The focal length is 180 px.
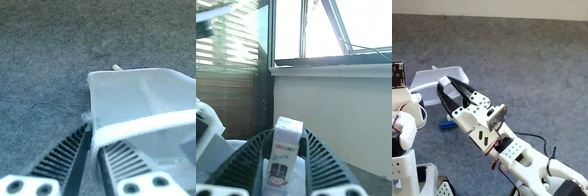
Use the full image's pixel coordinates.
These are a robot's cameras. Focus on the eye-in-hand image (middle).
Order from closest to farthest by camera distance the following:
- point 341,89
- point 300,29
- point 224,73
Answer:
point 341,89, point 224,73, point 300,29

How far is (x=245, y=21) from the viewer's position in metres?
0.72

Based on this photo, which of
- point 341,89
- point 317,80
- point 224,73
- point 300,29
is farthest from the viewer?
point 300,29

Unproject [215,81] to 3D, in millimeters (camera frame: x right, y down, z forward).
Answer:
(-280, -59, 662)

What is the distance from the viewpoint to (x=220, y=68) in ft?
2.21

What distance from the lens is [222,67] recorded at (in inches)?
26.63

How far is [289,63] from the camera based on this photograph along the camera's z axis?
626 millimetres

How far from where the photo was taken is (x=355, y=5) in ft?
3.02

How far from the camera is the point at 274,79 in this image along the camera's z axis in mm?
755

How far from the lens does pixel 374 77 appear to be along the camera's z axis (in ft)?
1.45

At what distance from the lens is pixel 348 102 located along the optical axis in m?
0.50

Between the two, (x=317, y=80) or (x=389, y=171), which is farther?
(x=317, y=80)

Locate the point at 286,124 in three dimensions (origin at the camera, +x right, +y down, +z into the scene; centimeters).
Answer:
(-0.5, 1.8, 12.6)

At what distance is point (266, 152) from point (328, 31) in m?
1.02

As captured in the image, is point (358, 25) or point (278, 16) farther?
point (358, 25)

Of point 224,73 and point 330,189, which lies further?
point 224,73

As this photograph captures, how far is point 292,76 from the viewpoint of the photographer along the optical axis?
2.197ft

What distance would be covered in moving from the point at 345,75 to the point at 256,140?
40.8 centimetres

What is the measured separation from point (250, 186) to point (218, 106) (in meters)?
0.65

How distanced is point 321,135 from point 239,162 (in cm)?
51.3

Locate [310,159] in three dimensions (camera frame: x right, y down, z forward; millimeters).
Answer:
(8, 33, 97)

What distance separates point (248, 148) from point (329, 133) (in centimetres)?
48.1

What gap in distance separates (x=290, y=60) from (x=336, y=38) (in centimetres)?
56.5
